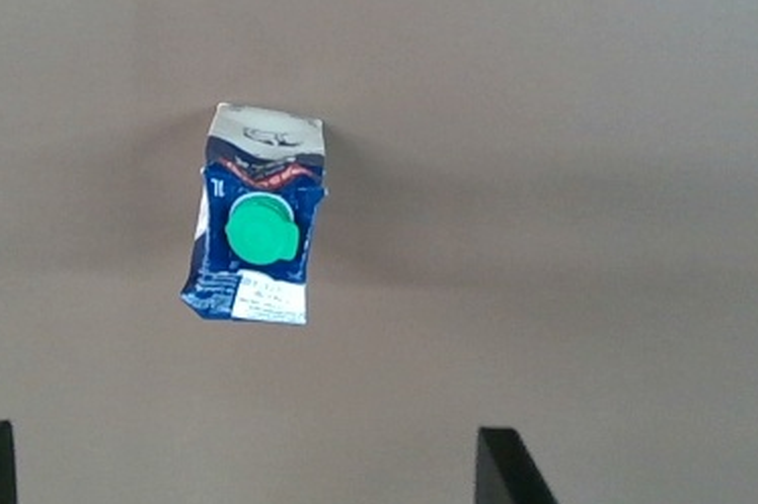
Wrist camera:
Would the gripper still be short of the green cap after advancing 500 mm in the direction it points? No
